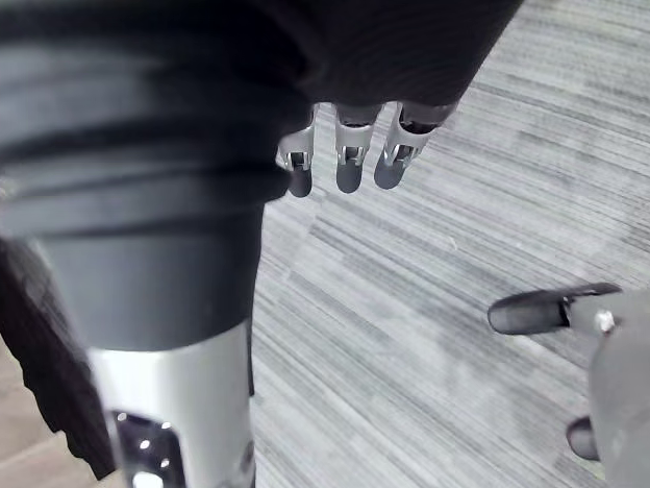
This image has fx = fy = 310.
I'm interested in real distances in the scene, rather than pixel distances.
distance from point (101, 476) to point (224, 358)? roughly 937 mm
Report the depth value at point (478, 368). roughly 563 mm
Please identify which of point (492, 170) and point (65, 331) is nearest the camera. point (492, 170)
Which is nearer to the camera, would you say: point (224, 358) or point (101, 476)? point (224, 358)
Camera-to-point (464, 116) range? roughly 579 mm
Tell me how far it is between point (65, 331) and point (439, 239). roughly 1297 mm
What is the distance between the camera and point (439, 239)? roughly 594 mm
